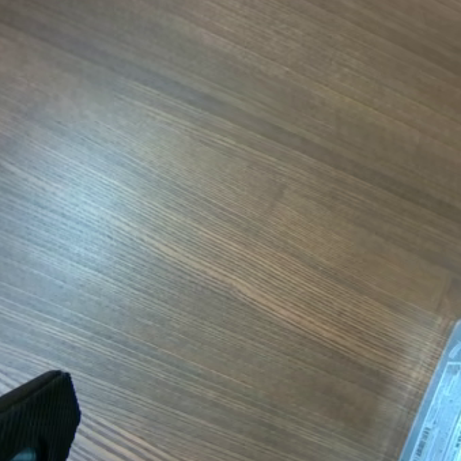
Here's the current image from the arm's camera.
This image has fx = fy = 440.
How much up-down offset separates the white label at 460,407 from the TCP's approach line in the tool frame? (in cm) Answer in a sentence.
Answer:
The white label at 460,407 is 15.7 centimetres down.
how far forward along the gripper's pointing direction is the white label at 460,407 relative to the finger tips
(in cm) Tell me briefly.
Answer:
Roughly 14.2 centimetres ahead of the tips.
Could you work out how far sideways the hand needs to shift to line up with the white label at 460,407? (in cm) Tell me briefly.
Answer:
Roughly 11.5 centimetres right for the white label at 460,407.
